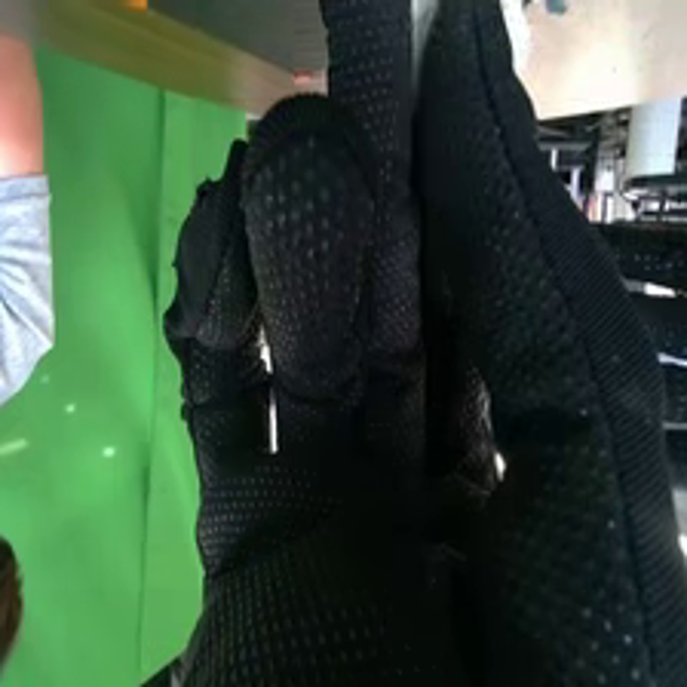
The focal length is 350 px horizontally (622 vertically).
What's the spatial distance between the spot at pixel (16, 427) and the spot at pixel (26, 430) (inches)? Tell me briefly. roughly 0.7 in
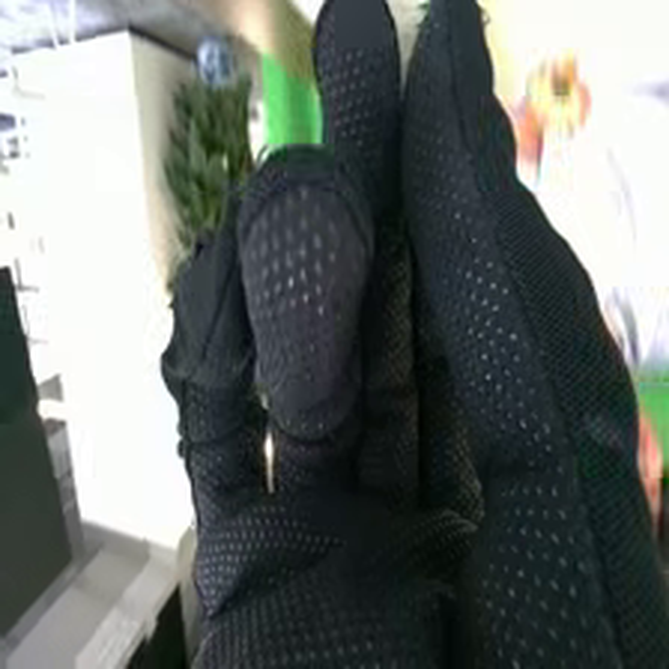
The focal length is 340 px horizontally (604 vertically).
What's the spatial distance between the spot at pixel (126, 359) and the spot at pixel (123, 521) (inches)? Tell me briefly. roughly 24.9 in
